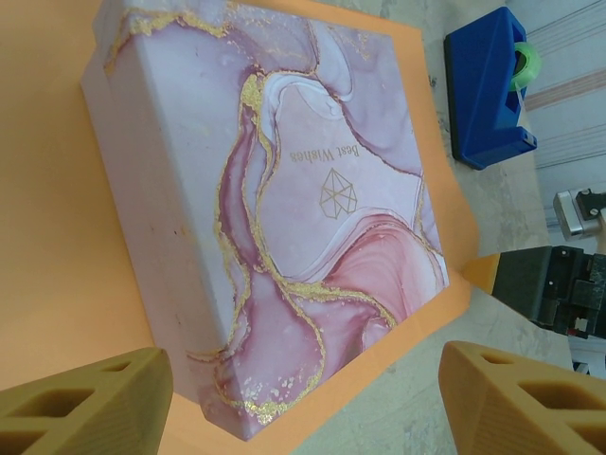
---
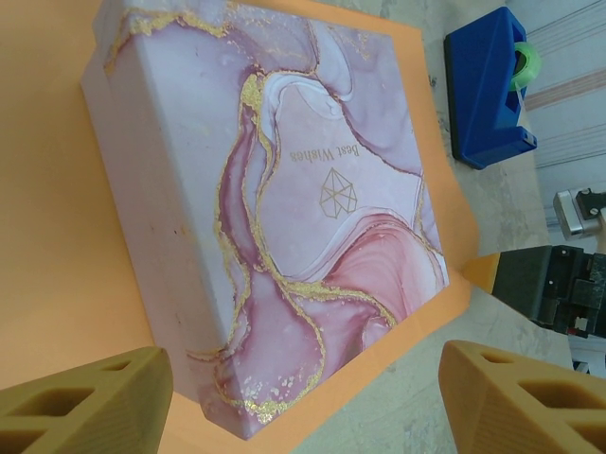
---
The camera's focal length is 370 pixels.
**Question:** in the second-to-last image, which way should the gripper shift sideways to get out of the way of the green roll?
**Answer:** left

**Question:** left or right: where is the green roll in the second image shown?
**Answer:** right

